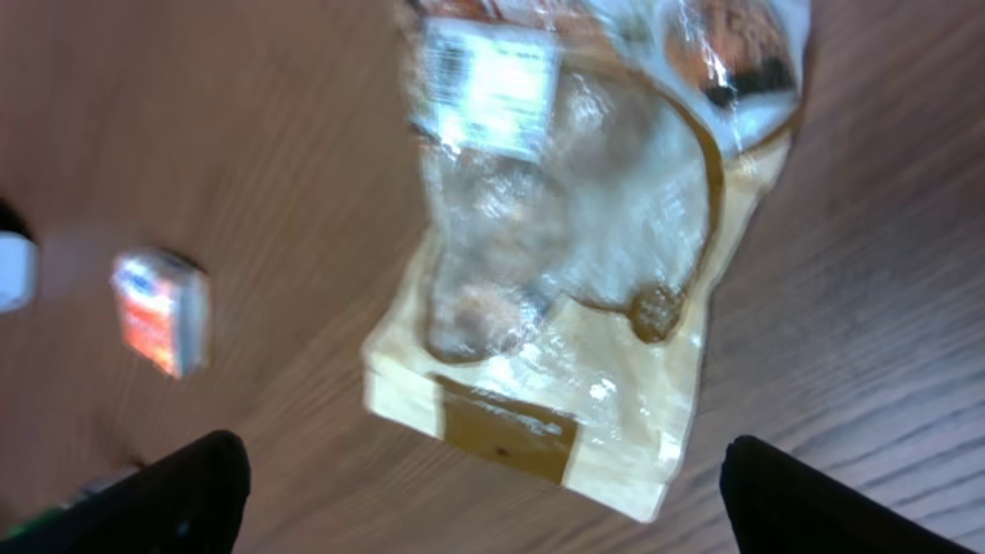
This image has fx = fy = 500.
To fit around the small snack packet seen at column 159, row 283, the fingers should spread 2.3 inches.
